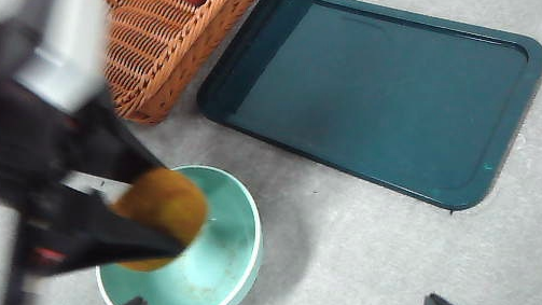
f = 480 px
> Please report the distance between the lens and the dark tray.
0.415 m.
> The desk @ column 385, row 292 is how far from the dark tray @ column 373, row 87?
0.177 m.
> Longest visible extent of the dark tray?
0.269 m.
